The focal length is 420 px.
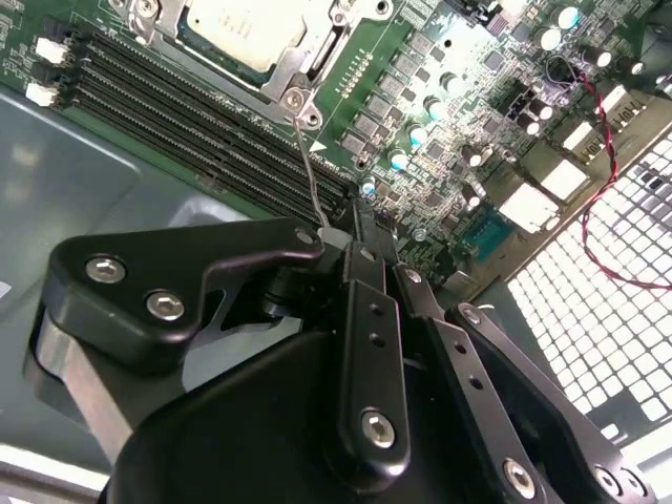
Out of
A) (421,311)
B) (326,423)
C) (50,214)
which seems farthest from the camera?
(50,214)

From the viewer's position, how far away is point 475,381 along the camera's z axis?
8.6 cm

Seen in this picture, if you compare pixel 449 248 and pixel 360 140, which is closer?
pixel 360 140

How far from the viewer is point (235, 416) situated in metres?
0.063

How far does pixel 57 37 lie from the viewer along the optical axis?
0.163 meters

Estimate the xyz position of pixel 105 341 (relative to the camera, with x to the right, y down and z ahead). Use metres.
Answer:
(-0.038, 0.015, 0.068)

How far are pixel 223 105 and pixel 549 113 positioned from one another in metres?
0.148

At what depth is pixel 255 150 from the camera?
204 millimetres

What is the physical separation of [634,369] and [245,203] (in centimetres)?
18.0

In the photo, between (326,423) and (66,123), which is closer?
(326,423)

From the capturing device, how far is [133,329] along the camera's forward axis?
65 mm

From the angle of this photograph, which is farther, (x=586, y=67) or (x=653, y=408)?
(x=586, y=67)

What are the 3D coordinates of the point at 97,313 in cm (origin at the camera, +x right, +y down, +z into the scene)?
(-3.8, 1.0, 6.6)

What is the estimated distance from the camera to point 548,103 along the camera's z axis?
18.7 centimetres

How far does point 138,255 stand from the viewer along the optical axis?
7.8 centimetres

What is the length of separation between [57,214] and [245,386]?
20.1 cm

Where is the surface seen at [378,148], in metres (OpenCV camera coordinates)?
(0.022, -0.050, 0.204)

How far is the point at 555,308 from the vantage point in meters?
0.169

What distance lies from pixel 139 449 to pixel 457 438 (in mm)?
51

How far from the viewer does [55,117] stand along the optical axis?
0.194 m

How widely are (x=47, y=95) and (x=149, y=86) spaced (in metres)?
0.041

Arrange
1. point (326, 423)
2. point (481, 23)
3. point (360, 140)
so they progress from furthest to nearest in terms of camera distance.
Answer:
point (360, 140), point (481, 23), point (326, 423)

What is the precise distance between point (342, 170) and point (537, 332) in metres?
0.116
